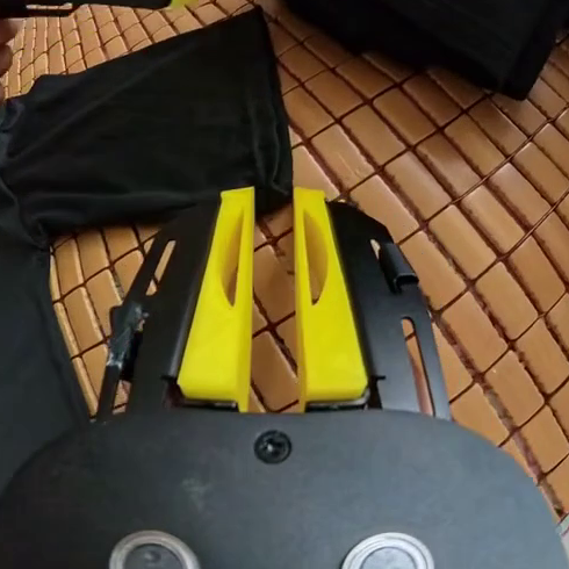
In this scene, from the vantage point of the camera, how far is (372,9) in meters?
0.15

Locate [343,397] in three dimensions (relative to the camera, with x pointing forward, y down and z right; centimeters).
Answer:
(6.7, 2.4, 1.2)

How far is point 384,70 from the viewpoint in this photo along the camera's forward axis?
19.1 cm

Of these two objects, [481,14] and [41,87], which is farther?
[41,87]

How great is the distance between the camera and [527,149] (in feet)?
0.55

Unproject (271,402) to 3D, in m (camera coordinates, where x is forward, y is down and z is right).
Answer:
(0.178, 0.065, -0.007)

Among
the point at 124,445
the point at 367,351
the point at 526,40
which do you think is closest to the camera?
the point at 124,445

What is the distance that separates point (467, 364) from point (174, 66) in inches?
11.99

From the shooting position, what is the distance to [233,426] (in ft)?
0.18

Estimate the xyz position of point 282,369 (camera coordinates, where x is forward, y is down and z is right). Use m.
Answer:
(0.179, 0.047, -0.001)

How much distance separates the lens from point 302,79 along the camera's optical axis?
0.20 m

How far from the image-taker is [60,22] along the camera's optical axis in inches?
11.46

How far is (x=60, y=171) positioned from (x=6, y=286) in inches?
4.44

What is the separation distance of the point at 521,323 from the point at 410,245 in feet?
0.26

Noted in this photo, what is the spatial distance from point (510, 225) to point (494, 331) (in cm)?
6.2

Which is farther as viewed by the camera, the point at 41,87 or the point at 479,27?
the point at 41,87

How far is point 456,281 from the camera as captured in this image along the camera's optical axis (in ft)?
0.55

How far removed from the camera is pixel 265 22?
21.6 cm

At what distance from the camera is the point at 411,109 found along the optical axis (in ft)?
0.60

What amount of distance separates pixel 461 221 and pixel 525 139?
0.08 meters

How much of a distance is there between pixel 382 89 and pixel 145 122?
18.4 centimetres

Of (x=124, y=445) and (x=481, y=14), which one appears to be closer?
(x=124, y=445)

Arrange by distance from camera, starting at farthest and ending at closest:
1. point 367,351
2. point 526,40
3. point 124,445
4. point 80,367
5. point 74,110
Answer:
point 74,110, point 80,367, point 526,40, point 367,351, point 124,445
